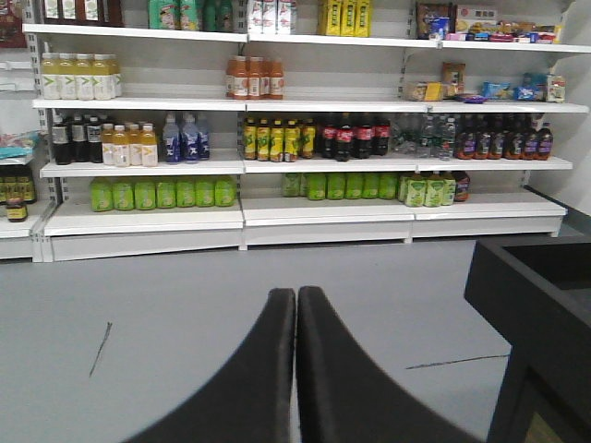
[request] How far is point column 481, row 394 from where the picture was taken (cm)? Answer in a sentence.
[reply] Point column 481, row 394 lies at roughly 142.3 centimetres from the camera.
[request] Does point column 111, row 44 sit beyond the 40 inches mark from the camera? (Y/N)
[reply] Y
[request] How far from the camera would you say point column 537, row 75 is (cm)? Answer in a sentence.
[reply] The range from the camera to point column 537, row 75 is 254.9 centimetres.
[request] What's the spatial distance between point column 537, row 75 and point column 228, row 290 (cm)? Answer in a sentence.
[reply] The actual distance between point column 537, row 75 and point column 228, row 290 is close to 205.6 centimetres.
